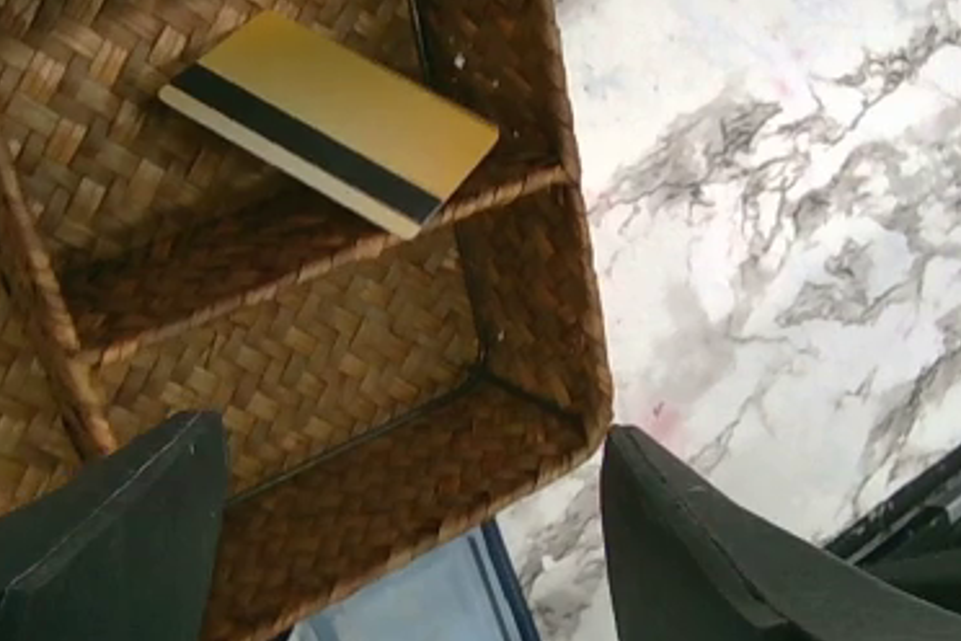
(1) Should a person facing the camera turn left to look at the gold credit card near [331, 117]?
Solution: No
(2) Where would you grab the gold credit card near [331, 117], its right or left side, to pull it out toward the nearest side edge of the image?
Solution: Left
